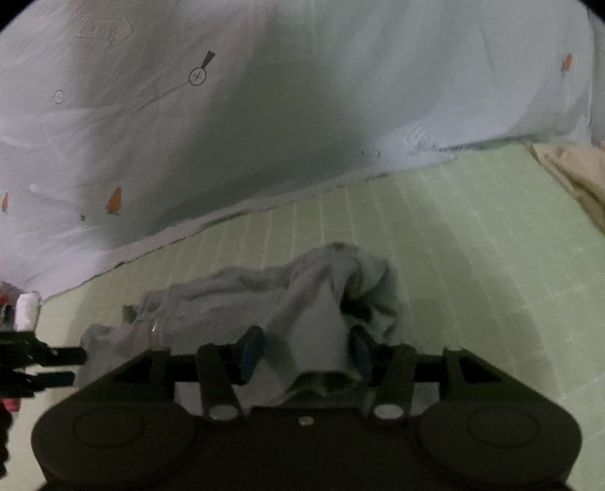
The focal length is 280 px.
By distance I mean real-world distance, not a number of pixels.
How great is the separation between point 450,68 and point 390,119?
131mm

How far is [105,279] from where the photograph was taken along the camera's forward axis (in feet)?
1.320

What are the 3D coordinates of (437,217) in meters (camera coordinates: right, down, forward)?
(0.145, -0.055, 0.287)

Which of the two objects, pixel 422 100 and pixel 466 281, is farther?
pixel 422 100

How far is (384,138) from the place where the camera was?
39.5 cm

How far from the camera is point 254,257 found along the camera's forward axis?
12.91 inches

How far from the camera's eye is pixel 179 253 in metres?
0.387

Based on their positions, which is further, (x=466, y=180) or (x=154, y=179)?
(x=154, y=179)

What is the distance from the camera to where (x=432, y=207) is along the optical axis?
0.983 ft

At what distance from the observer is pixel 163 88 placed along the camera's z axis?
0.298m

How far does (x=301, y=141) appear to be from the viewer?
1.295ft

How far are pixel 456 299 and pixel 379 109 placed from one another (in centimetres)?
29.8

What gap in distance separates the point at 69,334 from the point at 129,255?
18.0cm

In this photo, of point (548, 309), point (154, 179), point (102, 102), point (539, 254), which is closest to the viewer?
point (548, 309)

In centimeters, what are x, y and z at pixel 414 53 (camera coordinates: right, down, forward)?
(14.9, -29.6, 28.7)

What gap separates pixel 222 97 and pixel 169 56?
0.103m

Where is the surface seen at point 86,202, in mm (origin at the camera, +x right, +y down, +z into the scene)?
(-423, -124, 407)

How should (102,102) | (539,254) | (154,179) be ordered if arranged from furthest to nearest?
(154,179) → (102,102) → (539,254)

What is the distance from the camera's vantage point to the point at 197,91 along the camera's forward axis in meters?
0.313

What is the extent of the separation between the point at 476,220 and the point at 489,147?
0.197m

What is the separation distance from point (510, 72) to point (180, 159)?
54.3 centimetres

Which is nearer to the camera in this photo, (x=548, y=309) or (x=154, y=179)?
(x=548, y=309)

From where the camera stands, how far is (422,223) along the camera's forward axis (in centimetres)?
28.8
